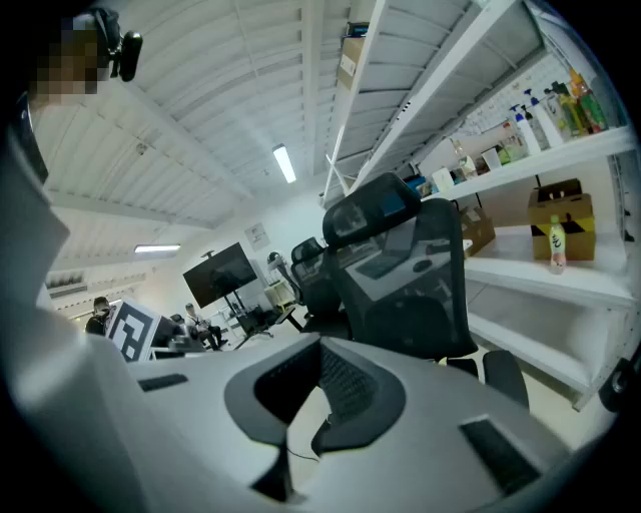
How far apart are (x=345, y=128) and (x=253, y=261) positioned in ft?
10.627

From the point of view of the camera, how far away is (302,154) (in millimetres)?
2906

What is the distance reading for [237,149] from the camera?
1928mm

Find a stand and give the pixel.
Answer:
[239, 300]

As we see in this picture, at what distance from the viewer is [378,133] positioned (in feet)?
4.446

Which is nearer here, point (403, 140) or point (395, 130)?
point (395, 130)

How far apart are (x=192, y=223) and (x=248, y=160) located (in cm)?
209.0

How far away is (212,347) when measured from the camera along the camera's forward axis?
2.821 m

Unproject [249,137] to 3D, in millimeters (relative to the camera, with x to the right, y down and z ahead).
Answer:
(-1056, -1736, 1819)

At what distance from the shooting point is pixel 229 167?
7.273ft

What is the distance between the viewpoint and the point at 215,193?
8.716ft

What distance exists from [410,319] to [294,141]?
309.8 cm

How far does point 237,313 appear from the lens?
2.698m

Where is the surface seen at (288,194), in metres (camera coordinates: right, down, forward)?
(-0.783, -1.462, 3.588)

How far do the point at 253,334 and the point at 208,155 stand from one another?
10.558 feet

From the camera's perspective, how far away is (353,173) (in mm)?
2239

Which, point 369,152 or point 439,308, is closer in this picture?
point 439,308
